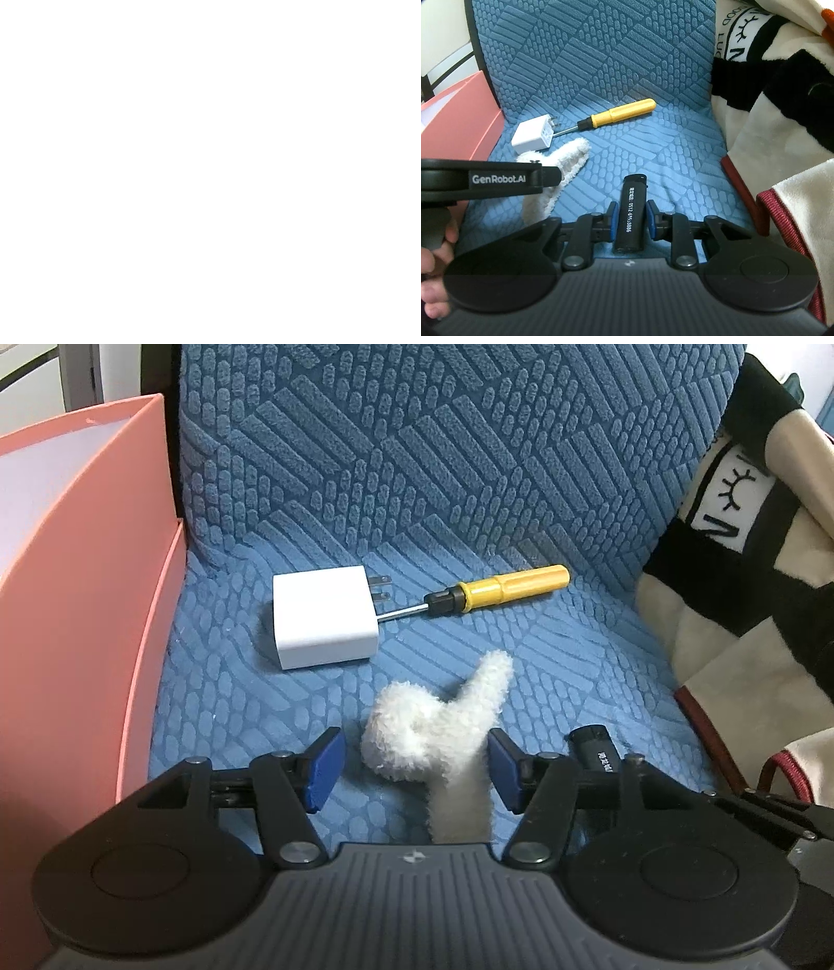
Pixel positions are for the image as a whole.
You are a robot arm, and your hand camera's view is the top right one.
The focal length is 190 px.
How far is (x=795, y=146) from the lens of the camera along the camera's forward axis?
10.5 cm

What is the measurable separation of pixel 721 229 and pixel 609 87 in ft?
0.826

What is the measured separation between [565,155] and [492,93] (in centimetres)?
22.0

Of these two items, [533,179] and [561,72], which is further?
[561,72]

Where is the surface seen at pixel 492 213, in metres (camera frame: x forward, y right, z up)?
(0.183, -0.168, -0.065)

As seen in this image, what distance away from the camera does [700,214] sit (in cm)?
17.1

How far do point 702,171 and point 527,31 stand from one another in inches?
11.84

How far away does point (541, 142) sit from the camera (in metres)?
0.231

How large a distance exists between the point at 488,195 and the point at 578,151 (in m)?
0.135

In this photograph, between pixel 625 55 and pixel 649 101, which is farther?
pixel 649 101

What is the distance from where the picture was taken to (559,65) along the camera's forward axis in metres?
0.246

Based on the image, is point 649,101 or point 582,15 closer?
point 582,15

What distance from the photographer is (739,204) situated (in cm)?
17.0

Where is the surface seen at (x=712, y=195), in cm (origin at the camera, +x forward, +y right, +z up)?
(18.3, 8.4, -3.7)

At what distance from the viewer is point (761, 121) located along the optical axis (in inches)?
5.52

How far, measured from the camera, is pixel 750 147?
0.162m

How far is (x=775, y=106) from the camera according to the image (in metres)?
0.119
